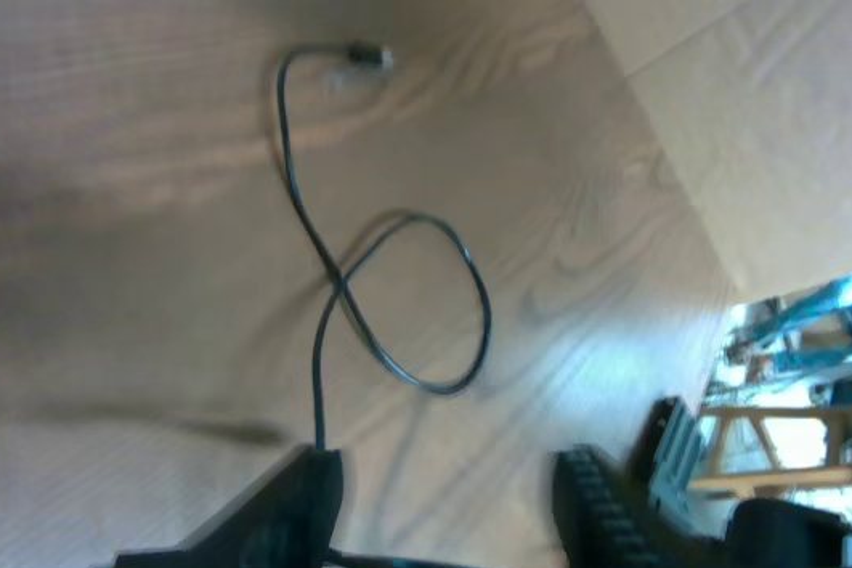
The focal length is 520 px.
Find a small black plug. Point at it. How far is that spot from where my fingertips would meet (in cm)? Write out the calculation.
Where the fingertips would meet: at (443, 474), depth: about 9.5 cm
Small black plug: at (371, 55), depth: about 42.2 cm
Ahead = object depth - fingertip depth = 42.2 - 9.5 = 32.7 cm
Right of the fingertips: about -6.2 cm
Down from the fingertips: about -22.4 cm
Straight-line distance = sqrt(ahead^2 + right^2 + down^2) = sqrt(32.7^2 + (-6.2)^2 + (-22.4)^2) = 40.1 cm
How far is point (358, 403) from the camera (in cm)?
32.7
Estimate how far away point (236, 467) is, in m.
0.269
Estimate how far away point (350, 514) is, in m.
0.303
